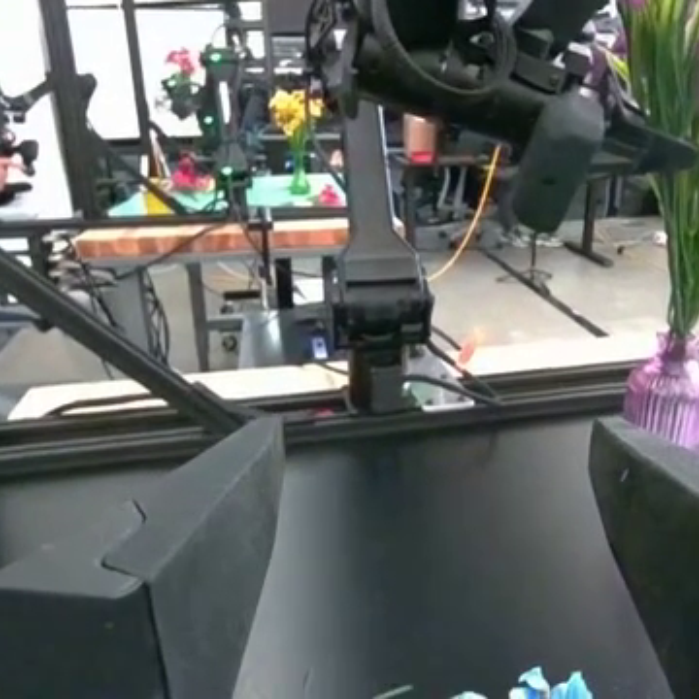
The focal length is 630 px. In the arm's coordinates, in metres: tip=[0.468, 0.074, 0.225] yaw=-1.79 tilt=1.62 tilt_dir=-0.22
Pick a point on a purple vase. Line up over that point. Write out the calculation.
Purple vase: pixel (670, 391)
Going straight down, the gripper lands: below the image
Gap right in the image ≈ 0.183 m
Gap up in the image ≈ 0.317 m
Image right, in the arm's axes = (cos(yaw), sin(yaw)) = (cos(-1.79), sin(-1.79)) = (-0.217, -0.976)
Image up, in the arm's axes = (-sin(yaw), cos(yaw)) = (0.976, -0.217)
Move = gap right * image right + gap up * image up = 0.183 * (-0.217, -0.976) + 0.317 * (0.976, -0.217) = (0.270, -0.247) m
Goal = tip + move = (0.468, 0.074) + (0.270, -0.247) = (0.738, -0.173) m
Length of the move = sqrt(0.270^2 + (-0.247)^2) = 0.366 m
Lined up to begin with (within 0.02 m)? 0.366 >= 0.02, so no
